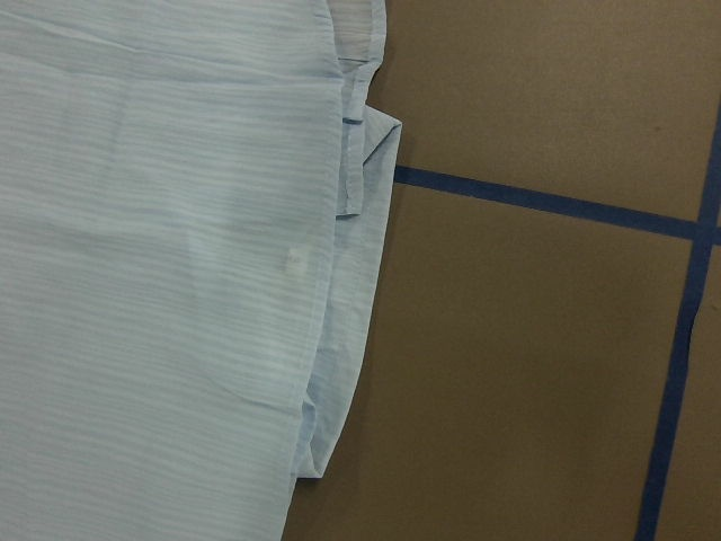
Q: Need depth of the surface at (447,525) from the camera. Reply in plain English.
A: Close to 273 millimetres.
Q: In this image, is the surface at (578,423) over 200 millimetres away from the camera?
A: yes
Q: Determine whether the surface at (250,478) is located at a distance greater than 600 millimetres from the camera.
A: no
Q: Tell me the distance from the camera to the surface at (377,338). Reply in plain English.
A: 288 millimetres from the camera.
Q: From this vantage point, how far off is the surface at (377,219)? Reply in plain English.
A: I'd estimate 293 millimetres.
Q: What's the 3D distance the surface at (578,423) to the surface at (377,338)? Reply in plain English.
A: Just about 113 millimetres.
Q: How far is the surface at (499,198) from me, looking through this camera? Reply in plain English.
A: It's about 288 millimetres away.
